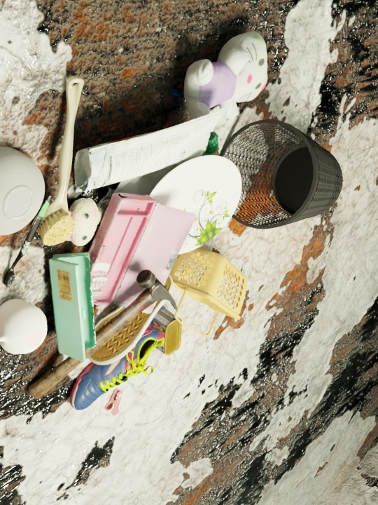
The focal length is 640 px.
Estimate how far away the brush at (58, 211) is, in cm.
101.5
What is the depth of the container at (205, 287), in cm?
140.5
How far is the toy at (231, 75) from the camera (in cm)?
117.0
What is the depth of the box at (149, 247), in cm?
120.0
